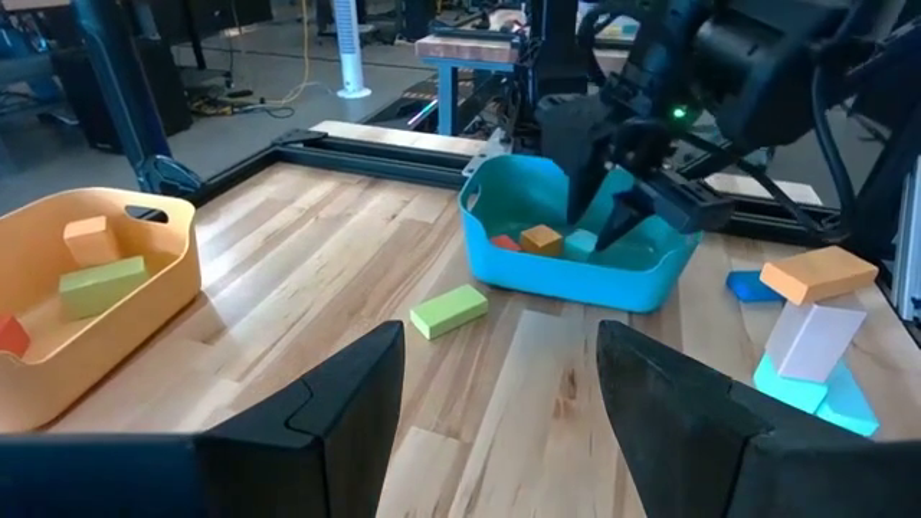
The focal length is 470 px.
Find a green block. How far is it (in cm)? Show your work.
Location: (446, 311)
Opposite edges: (417, 326), (481, 295)
Size in pixels = √((481 − 417)² + (326 − 295)²) = 71 px
Actual size ≈ 6.1 cm
Depth = focal length × actual size / size in pixels = 470 × 6.1 / 71 = 40.4 cm
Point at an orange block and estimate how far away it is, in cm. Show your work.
Location: (826, 272)
Opposite edges: (771, 286), (868, 262)
Size in pixels = √((868 − 771)² + (286 − 262)²) = 100 px
Actual size ≈ 6.4 cm
Depth = focal length × actual size / size in pixels = 470 × 6.4 / 100 = 30.1 cm
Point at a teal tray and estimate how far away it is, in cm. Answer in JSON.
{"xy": [513, 193], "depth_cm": 50.8}
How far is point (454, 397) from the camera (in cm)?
33.2
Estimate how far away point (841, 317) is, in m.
0.276
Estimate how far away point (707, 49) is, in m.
0.270
